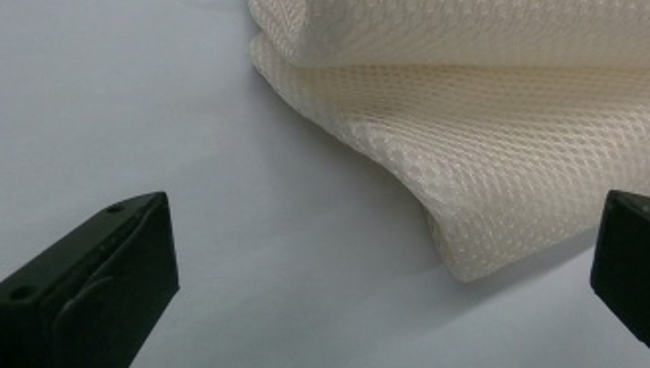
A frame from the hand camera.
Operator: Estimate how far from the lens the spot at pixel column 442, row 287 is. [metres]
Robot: Around 0.151 m.
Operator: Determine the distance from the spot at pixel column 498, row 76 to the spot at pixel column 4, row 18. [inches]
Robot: About 8.3 in, straight-line.
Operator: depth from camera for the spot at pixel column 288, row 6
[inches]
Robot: That's 7.7 in.
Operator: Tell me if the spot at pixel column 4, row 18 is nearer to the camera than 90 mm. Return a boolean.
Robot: False
